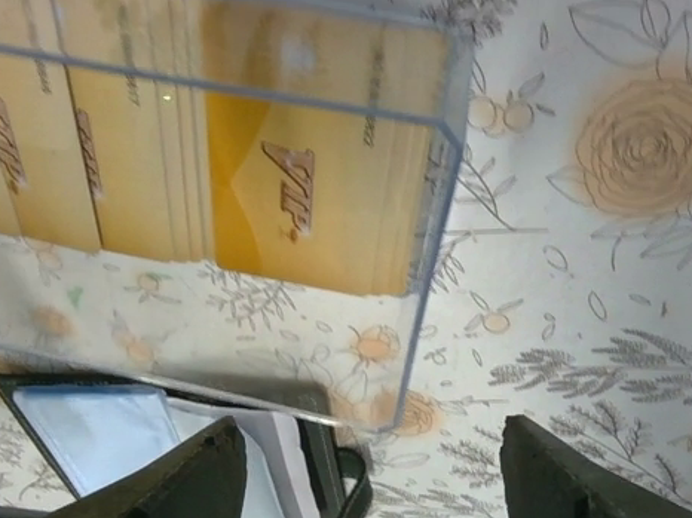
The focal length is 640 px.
Input: Estimate how far from the lens the card holder at pixel x=336, y=465 is.
Output: Approx. 0.290 m.
Input: Tell me the sideways offset of the card holder at pixel x=336, y=465 relative to the end effector.
Output: Left by 0.017 m.
